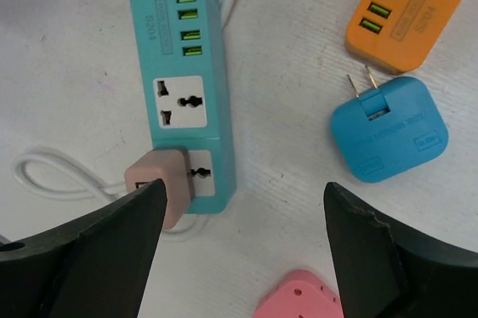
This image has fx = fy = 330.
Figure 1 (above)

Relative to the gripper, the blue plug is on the right.
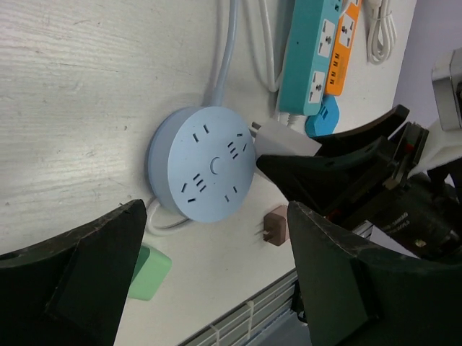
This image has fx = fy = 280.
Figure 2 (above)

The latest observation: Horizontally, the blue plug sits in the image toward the right.
